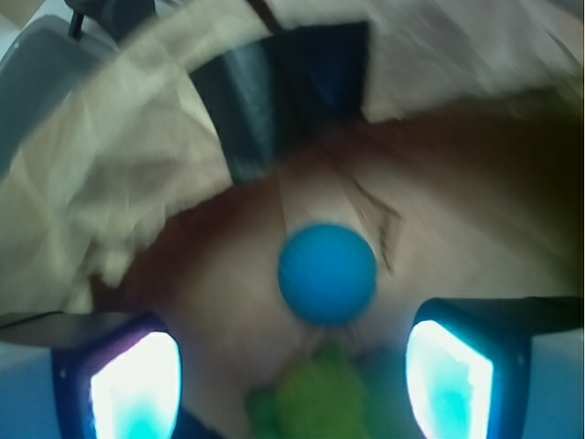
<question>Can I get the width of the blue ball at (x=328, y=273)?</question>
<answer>approximately 0.038 m</answer>
